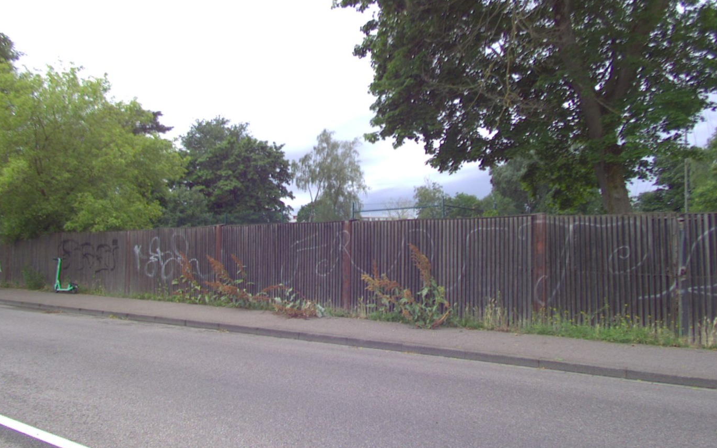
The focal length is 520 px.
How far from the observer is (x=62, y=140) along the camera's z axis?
56.3 feet

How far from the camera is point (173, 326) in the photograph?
10.8m

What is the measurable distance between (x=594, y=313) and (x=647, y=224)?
64.1 inches

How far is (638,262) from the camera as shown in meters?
8.90

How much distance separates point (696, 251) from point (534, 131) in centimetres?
957

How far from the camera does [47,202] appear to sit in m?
16.6

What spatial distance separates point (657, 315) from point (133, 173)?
1854 centimetres

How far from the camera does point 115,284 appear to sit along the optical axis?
15810 mm

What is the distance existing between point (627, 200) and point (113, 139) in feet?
55.5

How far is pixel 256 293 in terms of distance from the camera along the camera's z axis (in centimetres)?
1287

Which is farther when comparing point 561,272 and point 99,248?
point 99,248

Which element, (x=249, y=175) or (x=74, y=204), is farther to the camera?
(x=249, y=175)

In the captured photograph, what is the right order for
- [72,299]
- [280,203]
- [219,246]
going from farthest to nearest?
[280,203], [72,299], [219,246]

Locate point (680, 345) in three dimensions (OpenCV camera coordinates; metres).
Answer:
(4.74, 1.76, 8.34)

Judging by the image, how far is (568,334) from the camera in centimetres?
909

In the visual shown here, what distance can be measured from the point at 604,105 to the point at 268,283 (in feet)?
34.6

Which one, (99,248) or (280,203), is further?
(280,203)

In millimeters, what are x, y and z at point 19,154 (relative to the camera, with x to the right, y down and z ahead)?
(-11090, -2222, 15944)

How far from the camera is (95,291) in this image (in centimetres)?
1625

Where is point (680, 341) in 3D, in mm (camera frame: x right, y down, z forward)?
(4771, 1715, 8395)

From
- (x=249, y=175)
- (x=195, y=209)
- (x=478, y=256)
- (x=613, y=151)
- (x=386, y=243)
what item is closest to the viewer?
(x=478, y=256)

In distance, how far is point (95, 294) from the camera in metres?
16.0

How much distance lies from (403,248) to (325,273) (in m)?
1.99
